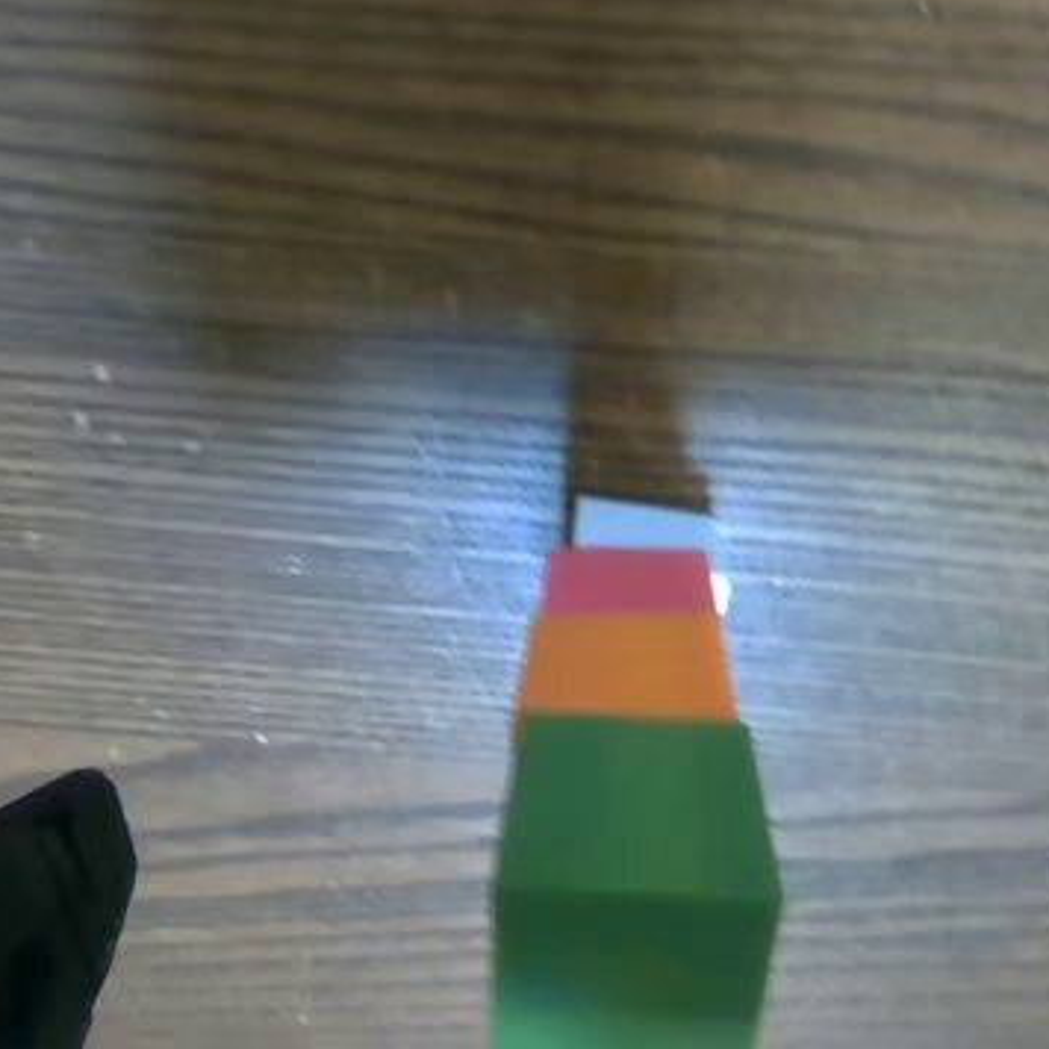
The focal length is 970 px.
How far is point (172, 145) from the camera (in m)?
0.157
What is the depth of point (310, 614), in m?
0.191
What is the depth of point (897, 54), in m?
0.150
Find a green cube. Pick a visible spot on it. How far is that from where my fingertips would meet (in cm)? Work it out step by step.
Where the fingertips would meet: pixel (597, 825), depth ≈ 9.9 cm
Green cube: pixel (634, 882), depth ≈ 8.4 cm
Forward = object depth − fingertip depth = 8.4 − 9.9 = -1.5 cm
Right of the fingertips ≈ 0.3 cm
Down from the fingertips ≈ 0.0 cm
Straight-line distance = √(forward² + right² + down²) = √((-1.5)² + 0.3² + 0.0²) = 1.5 cm
